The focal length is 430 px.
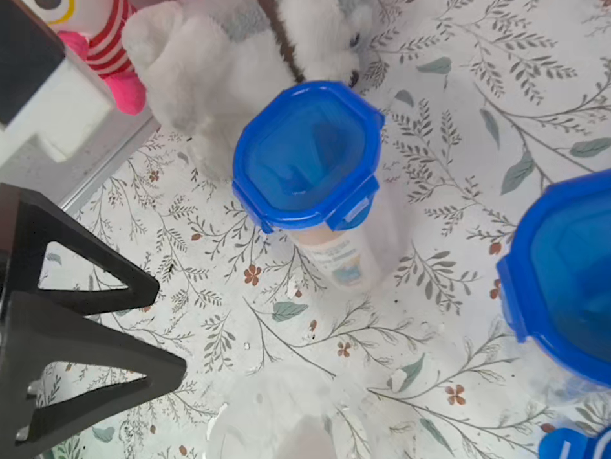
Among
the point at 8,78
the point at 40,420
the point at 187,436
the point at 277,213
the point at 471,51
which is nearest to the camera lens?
the point at 8,78

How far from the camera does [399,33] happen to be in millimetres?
458

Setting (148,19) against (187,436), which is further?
(148,19)

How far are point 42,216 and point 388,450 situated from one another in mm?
258

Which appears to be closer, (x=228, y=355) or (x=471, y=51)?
(x=228, y=355)

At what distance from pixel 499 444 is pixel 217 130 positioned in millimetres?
322

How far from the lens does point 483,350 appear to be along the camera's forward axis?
30.8cm

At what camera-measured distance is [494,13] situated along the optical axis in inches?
16.88

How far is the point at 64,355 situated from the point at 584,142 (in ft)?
1.233

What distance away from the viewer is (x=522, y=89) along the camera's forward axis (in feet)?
1.267

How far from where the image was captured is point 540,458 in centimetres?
26.0

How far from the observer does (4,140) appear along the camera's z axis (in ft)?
0.444

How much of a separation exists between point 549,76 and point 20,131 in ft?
1.286

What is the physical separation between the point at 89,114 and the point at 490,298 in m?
0.285

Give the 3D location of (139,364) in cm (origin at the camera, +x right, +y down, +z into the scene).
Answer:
(-6.8, 5.2, 17.1)

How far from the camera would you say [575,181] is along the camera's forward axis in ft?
0.624

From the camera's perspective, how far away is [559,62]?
38.5 cm

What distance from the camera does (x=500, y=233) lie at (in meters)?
0.340

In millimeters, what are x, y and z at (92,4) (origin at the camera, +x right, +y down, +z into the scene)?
(-194, -187, 410)

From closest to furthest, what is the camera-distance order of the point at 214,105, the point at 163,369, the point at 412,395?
1. the point at 163,369
2. the point at 412,395
3. the point at 214,105

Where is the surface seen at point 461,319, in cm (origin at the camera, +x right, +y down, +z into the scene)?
(11.6, 6.4, 32.2)

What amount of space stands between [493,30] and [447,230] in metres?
0.191

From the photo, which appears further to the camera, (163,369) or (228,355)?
(228,355)
